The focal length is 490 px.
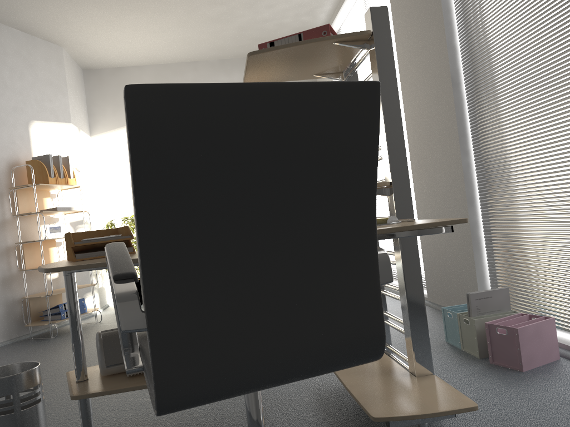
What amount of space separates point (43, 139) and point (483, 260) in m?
4.33

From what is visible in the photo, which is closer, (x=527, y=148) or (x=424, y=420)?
(x=424, y=420)

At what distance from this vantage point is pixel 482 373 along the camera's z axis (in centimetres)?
220

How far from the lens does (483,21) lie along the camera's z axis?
2.77 meters

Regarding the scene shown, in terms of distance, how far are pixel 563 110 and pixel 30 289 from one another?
4567mm

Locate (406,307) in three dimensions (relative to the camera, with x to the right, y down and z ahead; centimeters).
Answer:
(47, 36, 189)

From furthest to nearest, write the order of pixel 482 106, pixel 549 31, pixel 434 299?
pixel 434 299 > pixel 482 106 > pixel 549 31

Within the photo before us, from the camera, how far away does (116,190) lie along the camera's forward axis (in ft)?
20.6

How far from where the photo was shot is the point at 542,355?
222cm

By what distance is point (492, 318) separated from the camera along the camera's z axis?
2.43 meters

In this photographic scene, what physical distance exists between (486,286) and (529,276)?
1.46 feet

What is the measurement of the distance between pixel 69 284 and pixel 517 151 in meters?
2.25

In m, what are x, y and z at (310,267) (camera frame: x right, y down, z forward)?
(0.05, 0.11, 0.99)

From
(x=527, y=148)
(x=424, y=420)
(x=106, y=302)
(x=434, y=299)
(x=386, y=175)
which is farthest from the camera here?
(x=106, y=302)

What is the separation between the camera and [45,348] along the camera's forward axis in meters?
3.95

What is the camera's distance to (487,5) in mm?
2728

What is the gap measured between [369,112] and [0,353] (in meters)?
4.10

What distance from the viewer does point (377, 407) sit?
1.63 meters

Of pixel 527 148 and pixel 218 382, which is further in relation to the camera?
pixel 527 148

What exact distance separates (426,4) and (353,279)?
111 inches

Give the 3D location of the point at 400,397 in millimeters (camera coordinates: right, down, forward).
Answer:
(396, 632, 1692)

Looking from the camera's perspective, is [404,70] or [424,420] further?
[404,70]

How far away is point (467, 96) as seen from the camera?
3.04 metres
